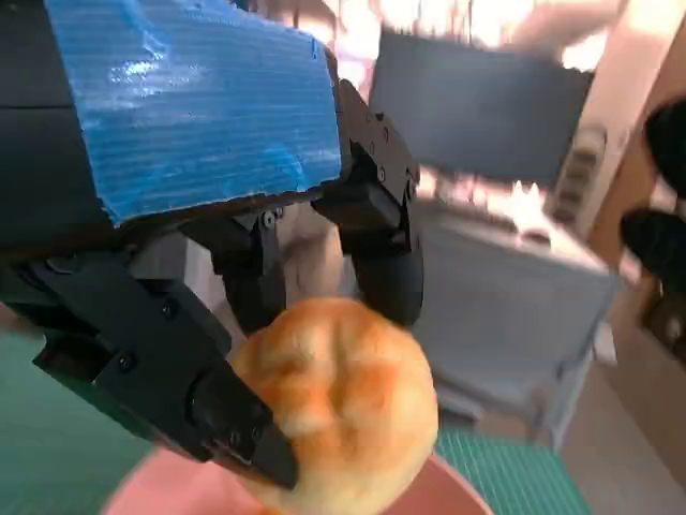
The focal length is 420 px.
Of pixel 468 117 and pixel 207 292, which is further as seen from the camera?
pixel 207 292

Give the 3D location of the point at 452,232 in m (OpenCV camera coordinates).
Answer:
(0.235, -0.059, 0.887)

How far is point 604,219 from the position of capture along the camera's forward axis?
3722mm

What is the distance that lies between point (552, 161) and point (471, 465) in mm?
974

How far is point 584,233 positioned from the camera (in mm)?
3925

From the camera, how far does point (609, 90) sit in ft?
11.445

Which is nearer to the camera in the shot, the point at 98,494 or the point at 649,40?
the point at 98,494

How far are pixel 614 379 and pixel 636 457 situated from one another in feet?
2.063

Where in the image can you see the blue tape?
[198, 102]

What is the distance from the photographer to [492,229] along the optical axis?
1071 millimetres

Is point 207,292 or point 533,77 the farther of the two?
point 207,292

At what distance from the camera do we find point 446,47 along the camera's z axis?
1.032 meters

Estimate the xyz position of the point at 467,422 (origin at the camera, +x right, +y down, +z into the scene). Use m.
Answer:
(0.455, 0.584, 1.509)

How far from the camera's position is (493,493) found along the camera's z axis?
1.216ft

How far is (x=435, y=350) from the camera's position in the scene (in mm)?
1023

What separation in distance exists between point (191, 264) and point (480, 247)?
3.712 feet

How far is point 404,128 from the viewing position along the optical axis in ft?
3.632

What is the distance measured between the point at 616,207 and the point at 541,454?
386.7 centimetres
